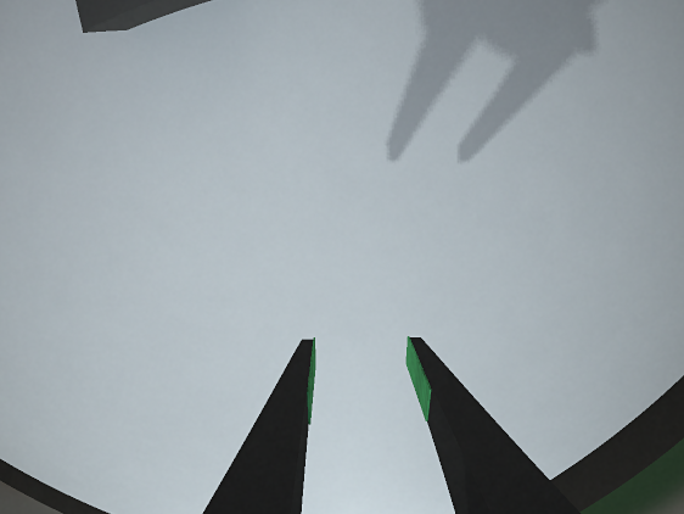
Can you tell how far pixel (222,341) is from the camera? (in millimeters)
317 millimeters

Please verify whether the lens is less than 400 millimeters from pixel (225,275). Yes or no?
yes

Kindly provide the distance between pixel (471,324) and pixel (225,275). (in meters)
0.202 meters

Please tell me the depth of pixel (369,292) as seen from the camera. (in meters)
0.298 meters

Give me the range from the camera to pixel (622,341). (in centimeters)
35.4 centimeters

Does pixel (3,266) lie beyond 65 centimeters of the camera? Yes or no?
no

